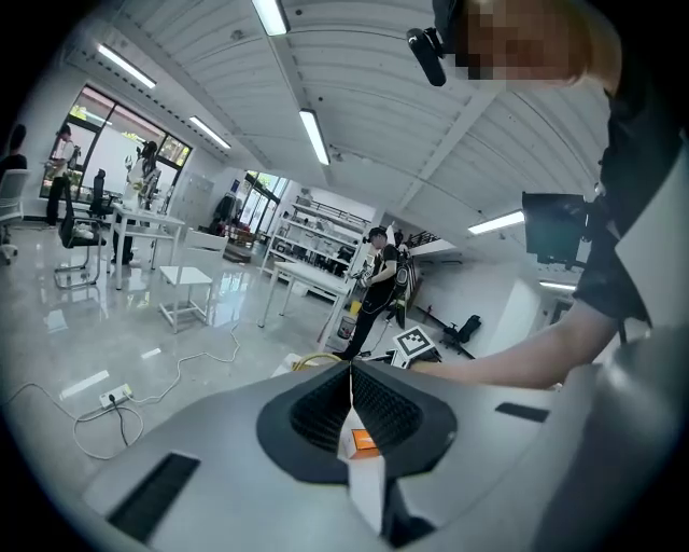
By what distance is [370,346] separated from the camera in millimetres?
2320

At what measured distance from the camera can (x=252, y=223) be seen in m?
4.706

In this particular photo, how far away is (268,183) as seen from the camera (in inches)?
178.38

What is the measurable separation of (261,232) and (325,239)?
2.836m

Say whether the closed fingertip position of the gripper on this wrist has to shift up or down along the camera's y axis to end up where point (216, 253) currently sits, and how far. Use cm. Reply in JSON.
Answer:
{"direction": "up", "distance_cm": 26.7}

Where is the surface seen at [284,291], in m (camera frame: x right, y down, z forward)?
(-1.296, 0.242, 3.192)

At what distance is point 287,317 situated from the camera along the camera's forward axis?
2.175m

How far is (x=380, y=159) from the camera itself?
2.339 metres

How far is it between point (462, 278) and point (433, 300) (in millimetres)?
1380

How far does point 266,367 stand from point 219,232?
5.099 meters

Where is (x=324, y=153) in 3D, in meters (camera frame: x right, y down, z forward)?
(-0.369, -1.998, 2.166)

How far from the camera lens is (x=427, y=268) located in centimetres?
642.7

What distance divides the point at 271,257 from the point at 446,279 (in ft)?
18.787

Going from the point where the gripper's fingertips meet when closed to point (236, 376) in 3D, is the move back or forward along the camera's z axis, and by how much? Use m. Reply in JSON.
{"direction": "forward", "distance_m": 0.800}

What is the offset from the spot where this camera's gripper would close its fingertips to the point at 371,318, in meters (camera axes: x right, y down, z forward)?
(0.246, 0.356, 1.564)

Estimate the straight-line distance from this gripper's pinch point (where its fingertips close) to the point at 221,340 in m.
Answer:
1.603

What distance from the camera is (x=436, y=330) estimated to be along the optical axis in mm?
4161

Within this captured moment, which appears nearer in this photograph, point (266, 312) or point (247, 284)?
point (266, 312)

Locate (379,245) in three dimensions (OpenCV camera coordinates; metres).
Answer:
(0.369, -0.405, 1.849)

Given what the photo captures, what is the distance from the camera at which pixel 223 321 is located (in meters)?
1.403

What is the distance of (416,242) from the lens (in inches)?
210.14

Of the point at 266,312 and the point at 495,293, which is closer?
the point at 266,312

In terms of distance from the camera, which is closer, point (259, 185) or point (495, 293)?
point (495, 293)

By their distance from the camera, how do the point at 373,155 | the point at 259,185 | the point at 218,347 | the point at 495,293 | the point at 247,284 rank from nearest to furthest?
the point at 218,347, the point at 373,155, the point at 247,284, the point at 495,293, the point at 259,185

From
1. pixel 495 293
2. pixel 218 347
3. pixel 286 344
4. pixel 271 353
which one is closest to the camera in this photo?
pixel 218 347

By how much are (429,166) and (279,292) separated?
3.304 m

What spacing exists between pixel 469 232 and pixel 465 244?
553 millimetres
